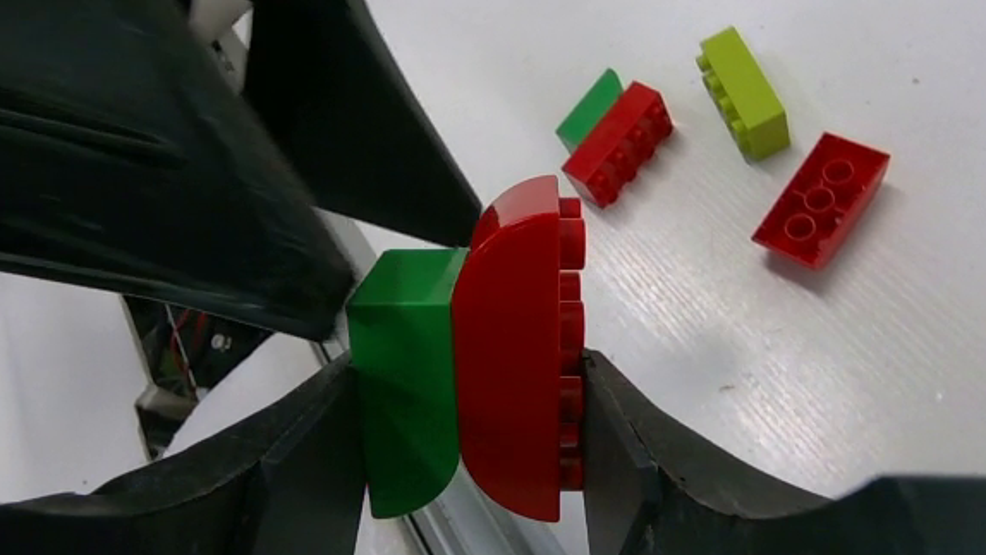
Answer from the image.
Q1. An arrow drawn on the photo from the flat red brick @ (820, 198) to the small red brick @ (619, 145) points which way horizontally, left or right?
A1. Left.

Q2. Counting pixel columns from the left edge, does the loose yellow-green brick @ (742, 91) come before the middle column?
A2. No.

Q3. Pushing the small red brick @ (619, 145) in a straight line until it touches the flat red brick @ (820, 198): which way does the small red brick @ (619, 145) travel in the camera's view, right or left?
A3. Right.

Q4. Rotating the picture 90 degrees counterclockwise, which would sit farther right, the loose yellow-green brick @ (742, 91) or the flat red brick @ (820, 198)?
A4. The flat red brick.

